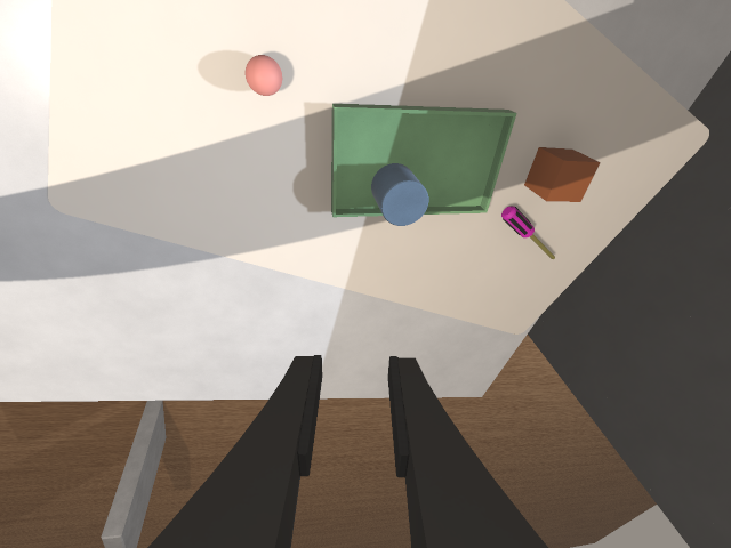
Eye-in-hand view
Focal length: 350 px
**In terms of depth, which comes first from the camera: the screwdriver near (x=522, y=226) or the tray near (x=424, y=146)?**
tray

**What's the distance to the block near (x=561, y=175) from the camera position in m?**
0.336

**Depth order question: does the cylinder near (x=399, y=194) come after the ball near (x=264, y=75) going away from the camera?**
Yes.

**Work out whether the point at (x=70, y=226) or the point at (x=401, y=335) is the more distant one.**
point at (x=401, y=335)

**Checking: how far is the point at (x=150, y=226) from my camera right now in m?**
0.331

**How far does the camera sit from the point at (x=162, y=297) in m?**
0.380

